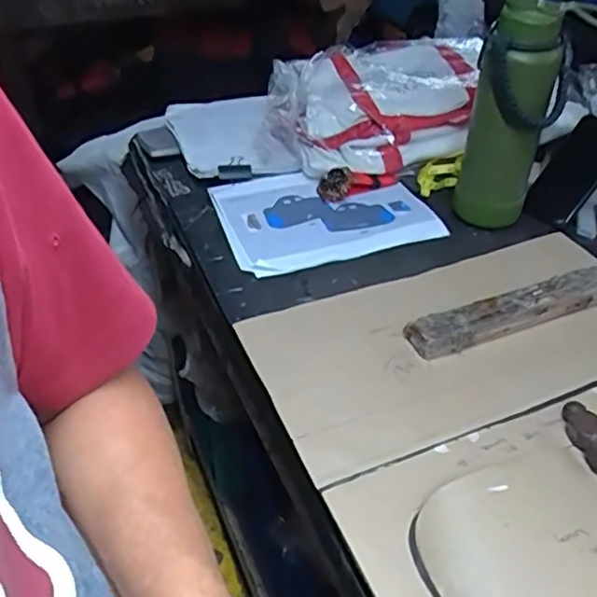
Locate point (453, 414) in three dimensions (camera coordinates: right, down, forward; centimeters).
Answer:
(15.3, 11.5, 63.0)

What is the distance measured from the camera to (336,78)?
106.6cm

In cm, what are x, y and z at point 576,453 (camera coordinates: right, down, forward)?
(26.1, 14.6, 59.9)

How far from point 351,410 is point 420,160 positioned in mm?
507

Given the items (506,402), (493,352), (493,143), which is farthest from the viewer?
(493,143)

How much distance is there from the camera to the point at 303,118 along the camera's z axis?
1000mm

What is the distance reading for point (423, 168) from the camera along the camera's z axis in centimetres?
99.0

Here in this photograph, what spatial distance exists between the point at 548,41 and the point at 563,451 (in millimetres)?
476

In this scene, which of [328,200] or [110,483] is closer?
[110,483]

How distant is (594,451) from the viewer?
589 mm

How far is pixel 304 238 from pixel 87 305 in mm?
586

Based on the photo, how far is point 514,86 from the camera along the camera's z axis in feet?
2.48

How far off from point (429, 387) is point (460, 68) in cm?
65.3

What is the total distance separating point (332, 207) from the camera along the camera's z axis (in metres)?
0.94

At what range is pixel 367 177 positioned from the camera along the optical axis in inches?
37.90

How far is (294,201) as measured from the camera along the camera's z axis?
955mm

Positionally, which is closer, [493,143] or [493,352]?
[493,352]

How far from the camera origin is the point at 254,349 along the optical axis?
697 mm

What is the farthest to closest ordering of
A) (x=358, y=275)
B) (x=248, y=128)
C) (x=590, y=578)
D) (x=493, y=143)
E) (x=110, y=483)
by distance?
(x=248, y=128) > (x=493, y=143) > (x=358, y=275) > (x=590, y=578) > (x=110, y=483)

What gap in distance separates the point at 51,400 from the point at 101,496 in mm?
59

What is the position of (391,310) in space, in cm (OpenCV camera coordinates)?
(10.8, 1.4, 74.1)

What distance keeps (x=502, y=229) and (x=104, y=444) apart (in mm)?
684

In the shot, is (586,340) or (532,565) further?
(586,340)
